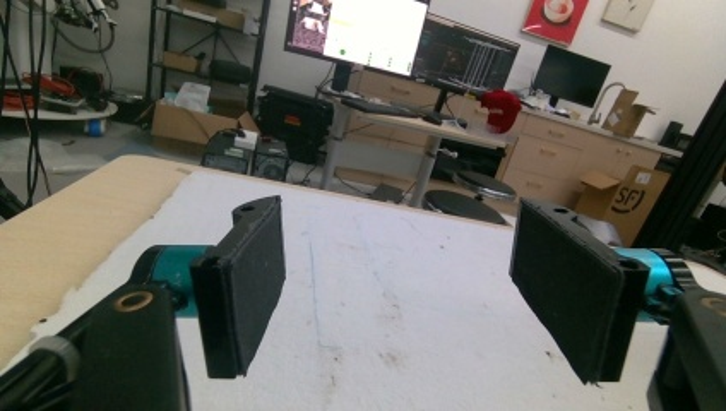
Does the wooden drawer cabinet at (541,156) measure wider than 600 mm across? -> No.
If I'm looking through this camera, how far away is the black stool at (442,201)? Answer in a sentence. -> The camera is separated from the black stool at (442,201) by 1391 mm.
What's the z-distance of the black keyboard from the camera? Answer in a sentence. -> The black keyboard sits 1535 mm from the camera.
